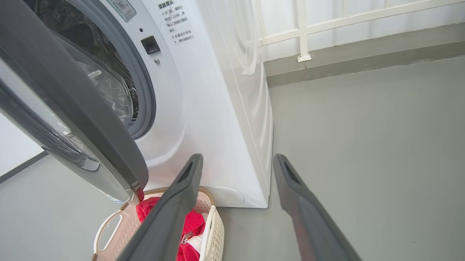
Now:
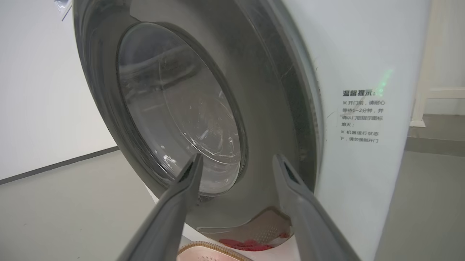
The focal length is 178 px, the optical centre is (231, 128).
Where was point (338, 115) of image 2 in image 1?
[164, 24]
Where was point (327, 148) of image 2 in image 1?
[173, 54]
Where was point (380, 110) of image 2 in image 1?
[183, 13]
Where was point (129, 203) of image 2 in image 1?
[71, 203]
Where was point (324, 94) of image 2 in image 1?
[150, 11]
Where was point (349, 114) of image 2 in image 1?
[170, 22]
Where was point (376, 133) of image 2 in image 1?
[189, 31]
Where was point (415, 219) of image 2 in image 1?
[306, 124]
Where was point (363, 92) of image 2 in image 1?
[168, 2]
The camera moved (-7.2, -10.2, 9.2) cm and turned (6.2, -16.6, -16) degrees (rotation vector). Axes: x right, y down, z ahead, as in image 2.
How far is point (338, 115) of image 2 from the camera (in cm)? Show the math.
Same point in image 1: (164, 24)
Lens distortion: small
Corrected for the turn = (164, 24) rotated by (-6.2, 16.6, 16) degrees = (245, 46)
Parallax in x = 245 − 338 = -93 px
Pixels from centre = 245 − 231 = 14 px
Depth = (focal length × move right − pixels from centre × move ahead) / parallax = (178 × (-7.2) − 14 × 9.2) / (-93) = (-1281.6 − 128.8) / (-93) = -1410.4 / (-93) = 15.2 cm
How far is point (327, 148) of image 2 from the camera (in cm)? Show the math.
Same point in image 1: (173, 54)
Lens distortion: small
Corrected for the turn = (173, 54) rotated by (-6.2, 16.6, 16) degrees = (245, 72)
Parallax in x = 245 − 327 = -82 px
Pixels from centre = 245 − 231 = 14 px
Depth = (focal length × move right − pixels from centre × move ahead) / parallax = (178 × (-7.2) − 14 × 9.2) / (-82) = (-1281.6 − 128.8) / (-82) = -1410.4 / (-82) = 17.2 cm
